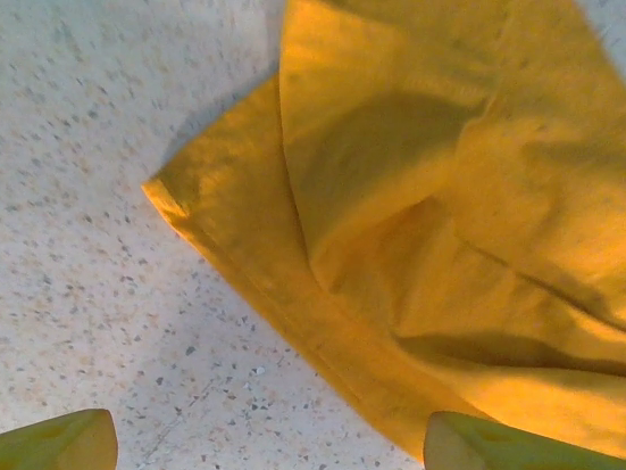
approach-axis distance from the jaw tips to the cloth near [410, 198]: 12 cm
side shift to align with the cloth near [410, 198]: right: 6 cm
